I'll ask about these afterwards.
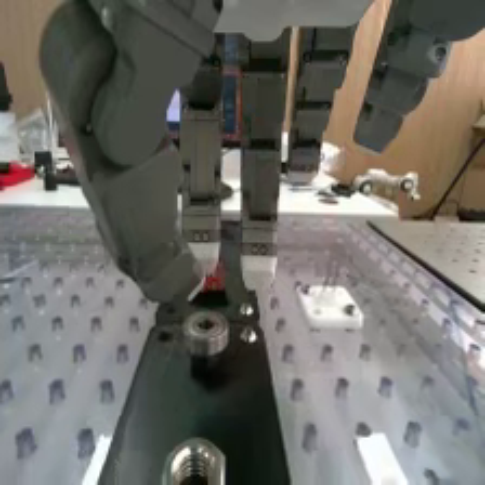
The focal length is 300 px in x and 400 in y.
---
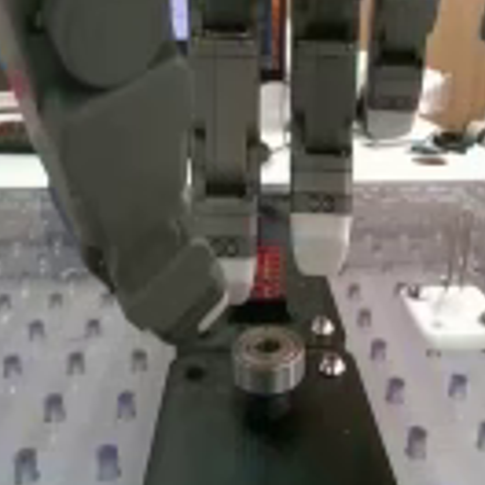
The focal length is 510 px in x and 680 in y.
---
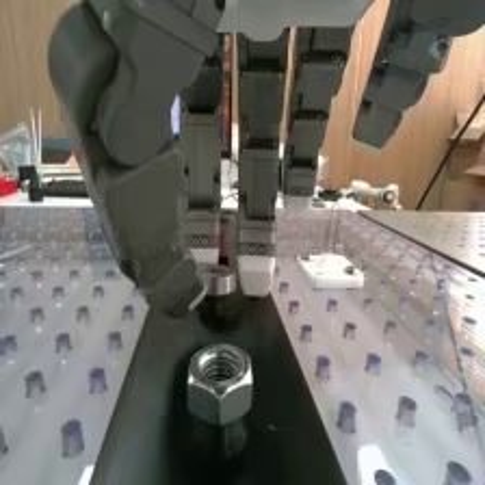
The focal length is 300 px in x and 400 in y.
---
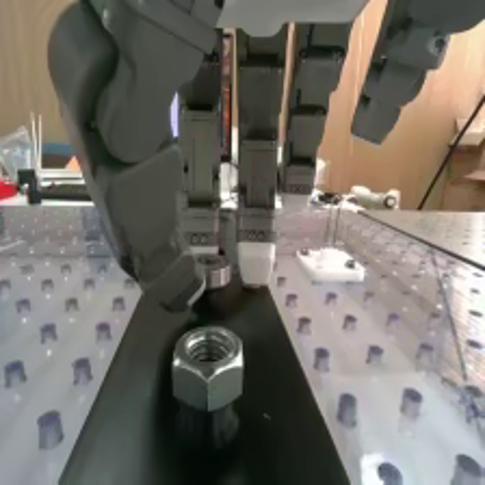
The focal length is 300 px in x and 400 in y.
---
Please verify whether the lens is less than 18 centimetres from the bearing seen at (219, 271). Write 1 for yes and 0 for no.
1
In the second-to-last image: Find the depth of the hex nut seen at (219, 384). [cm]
8.0 centimetres
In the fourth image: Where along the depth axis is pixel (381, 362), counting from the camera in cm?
12.2 centimetres
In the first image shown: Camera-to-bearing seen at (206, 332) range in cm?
14.5 centimetres
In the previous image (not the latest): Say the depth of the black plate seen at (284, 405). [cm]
9.9 centimetres
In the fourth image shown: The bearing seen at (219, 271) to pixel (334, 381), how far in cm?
6.0 centimetres
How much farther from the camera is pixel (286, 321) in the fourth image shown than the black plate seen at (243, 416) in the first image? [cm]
2.4 centimetres
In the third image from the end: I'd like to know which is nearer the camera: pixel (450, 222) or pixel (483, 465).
Pixel (483, 465)
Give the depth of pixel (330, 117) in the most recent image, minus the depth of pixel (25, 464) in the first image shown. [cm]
242.1 centimetres
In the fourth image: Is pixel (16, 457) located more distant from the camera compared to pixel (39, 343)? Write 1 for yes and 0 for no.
0
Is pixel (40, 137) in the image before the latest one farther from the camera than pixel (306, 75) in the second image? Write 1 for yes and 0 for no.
1
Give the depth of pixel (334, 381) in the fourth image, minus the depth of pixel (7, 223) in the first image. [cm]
-23.0 centimetres
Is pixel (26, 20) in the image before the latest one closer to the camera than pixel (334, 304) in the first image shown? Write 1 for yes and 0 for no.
0
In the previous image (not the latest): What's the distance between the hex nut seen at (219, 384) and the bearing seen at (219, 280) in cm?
6.6 centimetres
